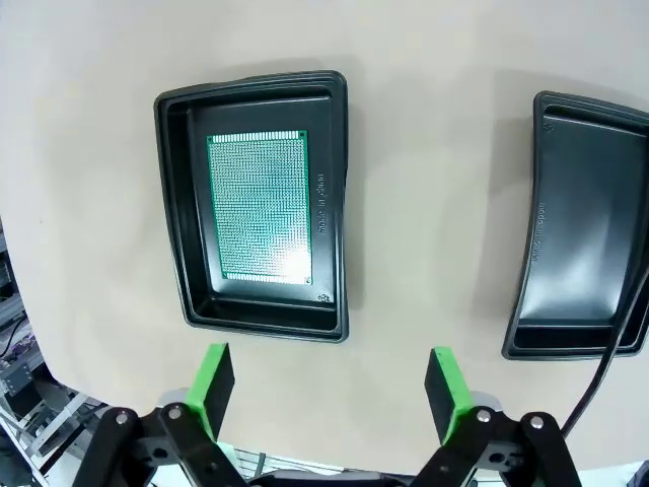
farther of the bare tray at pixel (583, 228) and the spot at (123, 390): the spot at (123, 390)
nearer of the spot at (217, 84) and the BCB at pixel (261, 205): the spot at (217, 84)
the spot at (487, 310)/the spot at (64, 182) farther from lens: the spot at (64, 182)
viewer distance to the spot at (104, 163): 291 millimetres
